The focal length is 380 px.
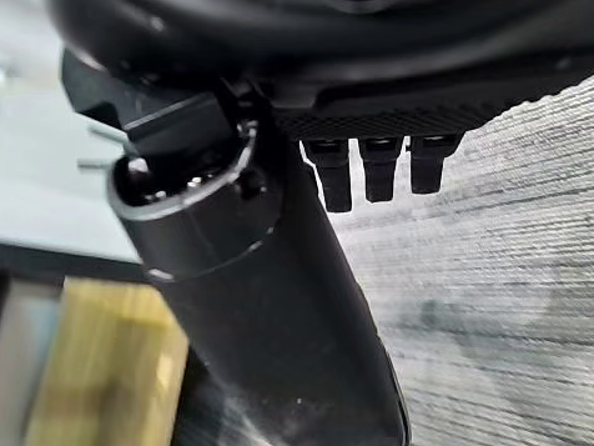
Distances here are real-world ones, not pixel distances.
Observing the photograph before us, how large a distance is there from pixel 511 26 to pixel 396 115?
22 millimetres

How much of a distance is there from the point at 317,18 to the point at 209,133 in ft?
0.082

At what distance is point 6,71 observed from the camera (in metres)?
1.038

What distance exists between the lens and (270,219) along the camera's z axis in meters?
0.062

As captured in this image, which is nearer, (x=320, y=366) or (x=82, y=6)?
(x=82, y=6)

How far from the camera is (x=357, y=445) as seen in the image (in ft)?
0.288

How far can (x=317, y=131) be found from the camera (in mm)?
70

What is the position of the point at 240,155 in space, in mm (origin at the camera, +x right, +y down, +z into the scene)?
(-9, -11, 62)

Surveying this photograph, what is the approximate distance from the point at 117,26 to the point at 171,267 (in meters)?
0.035

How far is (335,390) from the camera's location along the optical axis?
78mm

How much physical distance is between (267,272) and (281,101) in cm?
2.8

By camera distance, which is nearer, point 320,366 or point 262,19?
point 262,19

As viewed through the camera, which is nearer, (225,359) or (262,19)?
(262,19)

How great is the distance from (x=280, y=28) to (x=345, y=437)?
3.32 inches

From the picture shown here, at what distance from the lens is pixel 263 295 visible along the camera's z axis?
6.6cm

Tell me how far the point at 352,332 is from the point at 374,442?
0.033 m

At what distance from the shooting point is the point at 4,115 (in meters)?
1.036

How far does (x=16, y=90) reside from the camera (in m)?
1.047

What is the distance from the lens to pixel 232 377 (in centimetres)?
7.6

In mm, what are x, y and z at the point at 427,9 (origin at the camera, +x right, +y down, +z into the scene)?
(16, -26, 45)

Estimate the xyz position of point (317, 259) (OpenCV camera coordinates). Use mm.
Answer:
(4, 7, 69)
